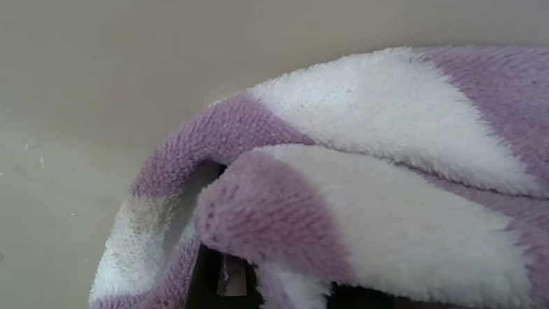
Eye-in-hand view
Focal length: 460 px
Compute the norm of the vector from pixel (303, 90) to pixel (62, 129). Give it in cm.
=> ~7.1 centimetres.
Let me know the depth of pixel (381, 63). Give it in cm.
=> ~10.5 centimetres.
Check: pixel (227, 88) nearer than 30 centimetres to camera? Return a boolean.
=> True
